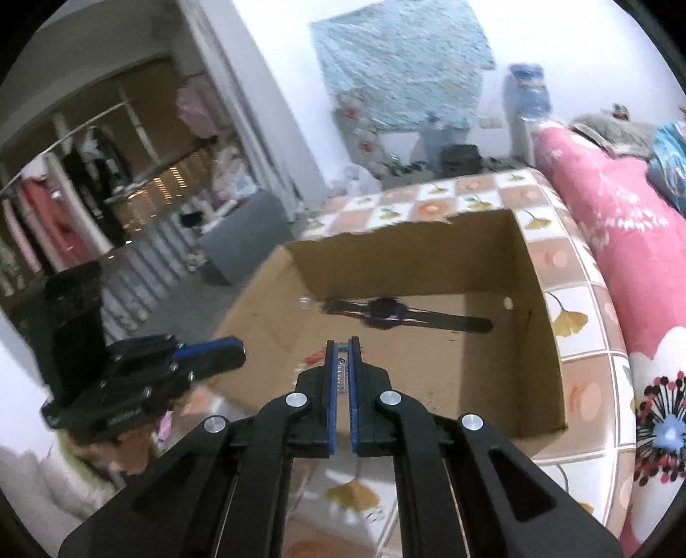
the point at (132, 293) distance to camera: 71.1in
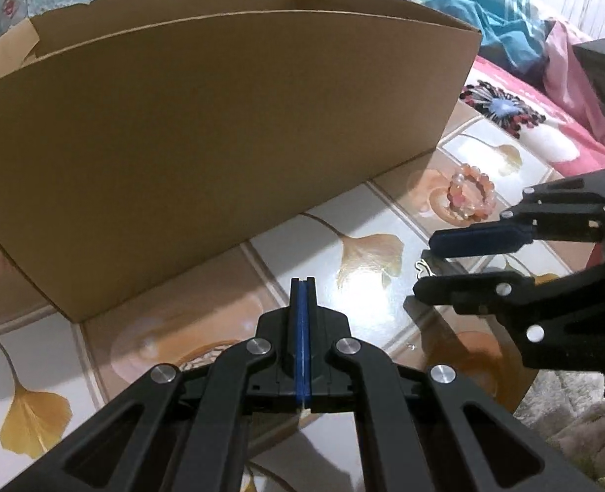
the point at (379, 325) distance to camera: 5.4in
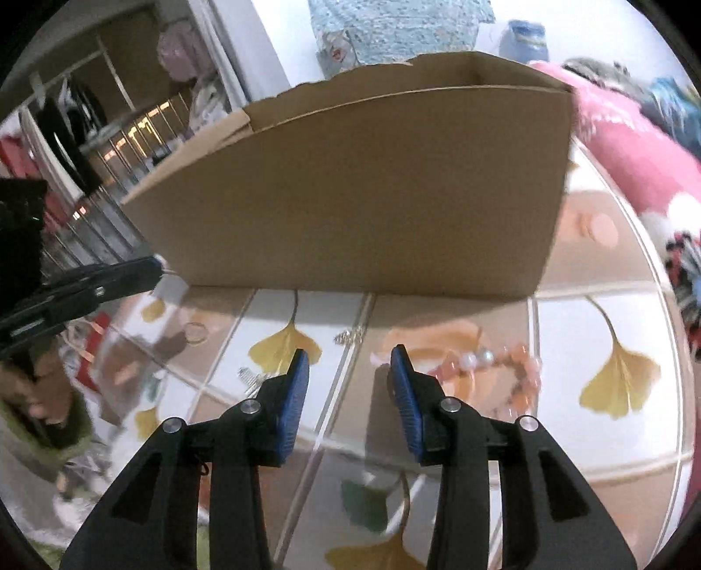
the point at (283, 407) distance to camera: 3.2in
